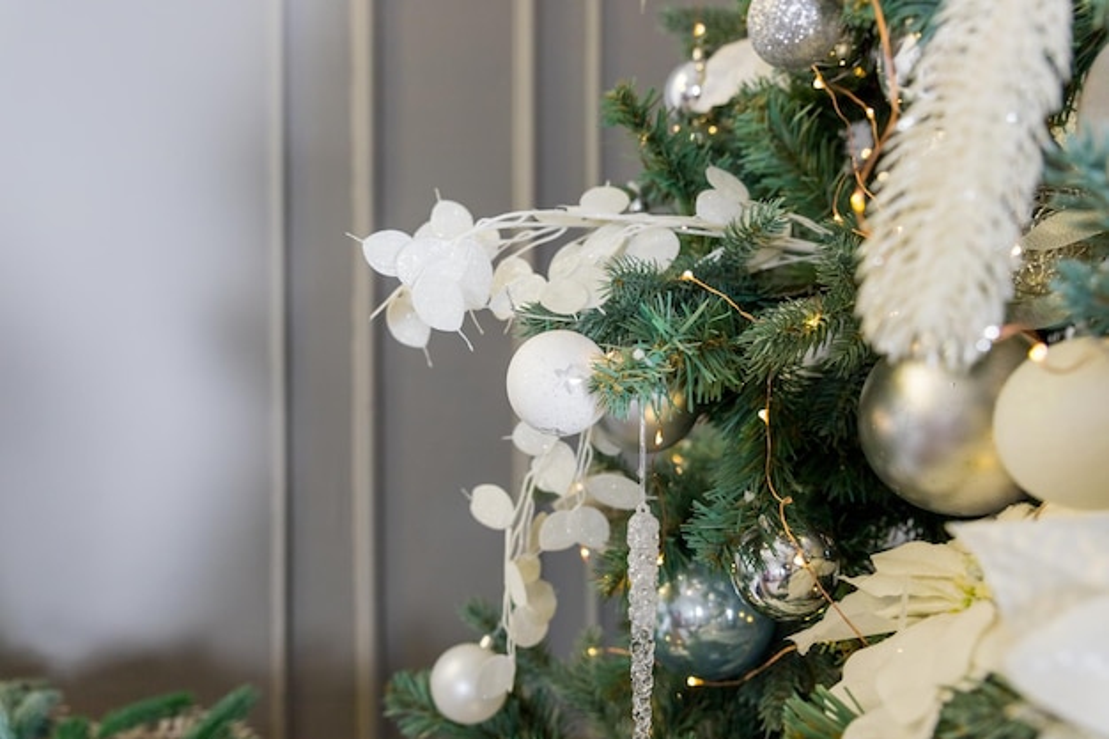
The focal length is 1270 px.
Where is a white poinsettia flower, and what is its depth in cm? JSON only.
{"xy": [900, 592], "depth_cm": 79.1}
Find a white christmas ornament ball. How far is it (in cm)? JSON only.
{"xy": [555, 381], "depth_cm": 83.9}
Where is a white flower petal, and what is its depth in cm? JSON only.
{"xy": [929, 661], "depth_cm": 70.1}
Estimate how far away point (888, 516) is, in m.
1.029
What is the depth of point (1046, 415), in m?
0.676
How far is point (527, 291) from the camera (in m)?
0.947
